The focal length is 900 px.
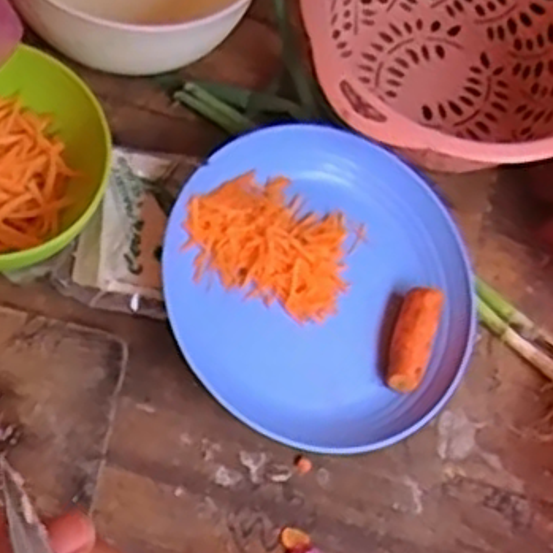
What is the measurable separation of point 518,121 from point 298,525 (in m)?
0.360

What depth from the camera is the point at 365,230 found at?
2.174ft

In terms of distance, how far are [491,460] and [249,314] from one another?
198 millimetres

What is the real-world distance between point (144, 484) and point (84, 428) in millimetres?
55

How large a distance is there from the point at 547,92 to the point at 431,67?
3.53 inches

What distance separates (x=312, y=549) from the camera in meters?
0.578

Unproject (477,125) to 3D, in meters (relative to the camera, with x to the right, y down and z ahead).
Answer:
(0.153, -0.113, 0.732)

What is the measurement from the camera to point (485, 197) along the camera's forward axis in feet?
2.378

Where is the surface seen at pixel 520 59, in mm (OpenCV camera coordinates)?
(190, -168, 757)

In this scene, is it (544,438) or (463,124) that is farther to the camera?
(463,124)

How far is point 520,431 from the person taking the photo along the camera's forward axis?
64.8cm

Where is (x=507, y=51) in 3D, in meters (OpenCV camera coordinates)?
(0.181, -0.175, 0.762)

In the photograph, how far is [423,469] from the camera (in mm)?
620

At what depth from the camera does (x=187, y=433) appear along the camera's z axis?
1.938 feet

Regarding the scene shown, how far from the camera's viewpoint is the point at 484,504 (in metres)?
0.621

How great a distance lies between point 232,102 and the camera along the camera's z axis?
0.691 m

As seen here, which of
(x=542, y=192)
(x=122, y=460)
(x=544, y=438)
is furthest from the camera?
(x=542, y=192)

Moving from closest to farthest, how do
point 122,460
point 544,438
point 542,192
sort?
point 122,460
point 544,438
point 542,192

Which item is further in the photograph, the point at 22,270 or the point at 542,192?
the point at 542,192

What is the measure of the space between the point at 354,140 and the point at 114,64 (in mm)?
172

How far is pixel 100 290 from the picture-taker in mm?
589

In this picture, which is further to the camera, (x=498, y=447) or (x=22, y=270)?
(x=498, y=447)

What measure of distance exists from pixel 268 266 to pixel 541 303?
0.218 meters
